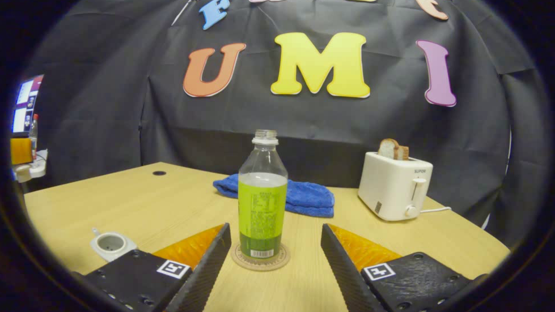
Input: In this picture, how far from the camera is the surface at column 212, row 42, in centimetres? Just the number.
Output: 72.4
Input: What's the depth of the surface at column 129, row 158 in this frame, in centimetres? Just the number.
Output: 81.7
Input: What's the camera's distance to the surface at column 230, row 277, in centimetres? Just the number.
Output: 18.4
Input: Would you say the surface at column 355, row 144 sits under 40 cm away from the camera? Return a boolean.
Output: false
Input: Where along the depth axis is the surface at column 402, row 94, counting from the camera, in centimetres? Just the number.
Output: 46.0
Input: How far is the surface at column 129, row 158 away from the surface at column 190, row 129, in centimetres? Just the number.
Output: 50.8
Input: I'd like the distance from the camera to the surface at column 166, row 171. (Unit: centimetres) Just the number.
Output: 67.7
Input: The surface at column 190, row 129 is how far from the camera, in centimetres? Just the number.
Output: 76.6
